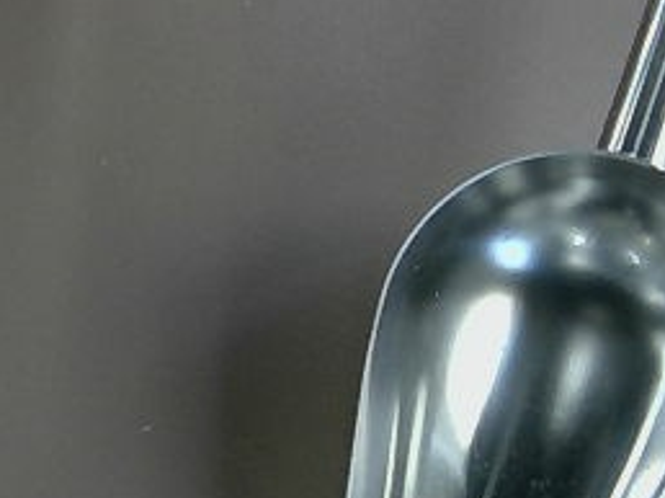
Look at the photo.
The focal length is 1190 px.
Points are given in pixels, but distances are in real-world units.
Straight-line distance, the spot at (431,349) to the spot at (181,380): 7.2 cm.
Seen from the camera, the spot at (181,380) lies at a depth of 32.7 cm.
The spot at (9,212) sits 33.6 cm from the camera.
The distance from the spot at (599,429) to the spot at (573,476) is 1.3 cm.
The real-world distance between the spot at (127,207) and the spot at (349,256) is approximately 6.5 cm.
